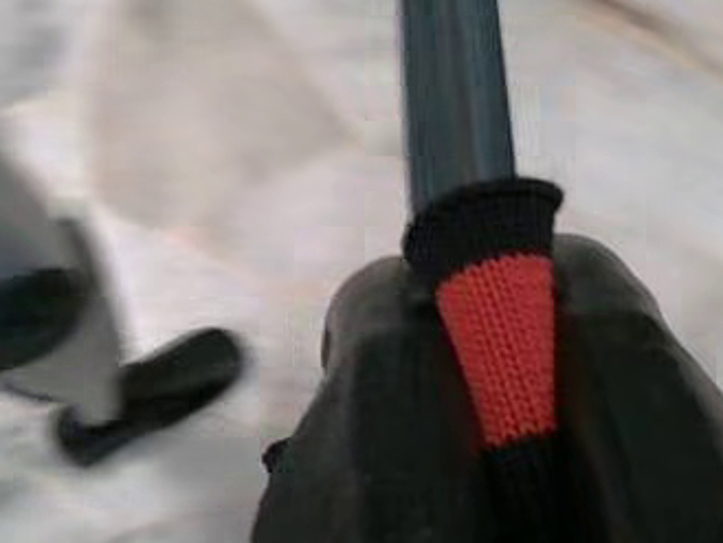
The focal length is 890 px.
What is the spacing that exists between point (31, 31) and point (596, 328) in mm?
969

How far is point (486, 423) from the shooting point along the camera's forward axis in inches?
2.50

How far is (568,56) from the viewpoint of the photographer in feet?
2.776

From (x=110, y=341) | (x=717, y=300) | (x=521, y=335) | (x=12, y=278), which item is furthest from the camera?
(x=717, y=300)

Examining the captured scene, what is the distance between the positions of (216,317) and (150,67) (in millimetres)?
282

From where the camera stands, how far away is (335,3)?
2.934 ft

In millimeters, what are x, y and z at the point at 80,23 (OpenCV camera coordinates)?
(-291, -256, 927)

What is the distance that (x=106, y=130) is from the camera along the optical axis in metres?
0.877

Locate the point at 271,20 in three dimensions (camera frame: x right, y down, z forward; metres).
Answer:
(-0.089, -0.250, 0.898)

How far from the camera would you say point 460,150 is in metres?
0.081

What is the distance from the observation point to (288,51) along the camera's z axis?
0.882m

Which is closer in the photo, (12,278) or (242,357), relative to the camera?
(12,278)

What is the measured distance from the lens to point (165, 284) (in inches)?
31.90

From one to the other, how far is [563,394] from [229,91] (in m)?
0.846

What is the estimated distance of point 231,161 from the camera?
33.46 inches

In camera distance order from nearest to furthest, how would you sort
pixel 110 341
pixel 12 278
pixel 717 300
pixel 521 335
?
1. pixel 521 335
2. pixel 12 278
3. pixel 110 341
4. pixel 717 300

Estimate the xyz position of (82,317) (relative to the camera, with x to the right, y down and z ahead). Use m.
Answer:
(-0.148, 0.025, 0.469)

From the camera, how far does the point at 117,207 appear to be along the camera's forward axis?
2.777ft

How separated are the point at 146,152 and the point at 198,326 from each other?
7.56 inches

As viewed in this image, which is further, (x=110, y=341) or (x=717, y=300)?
(x=717, y=300)

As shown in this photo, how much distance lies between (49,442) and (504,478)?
773 millimetres

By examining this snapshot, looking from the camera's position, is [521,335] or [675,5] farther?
[675,5]

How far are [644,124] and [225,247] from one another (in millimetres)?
404
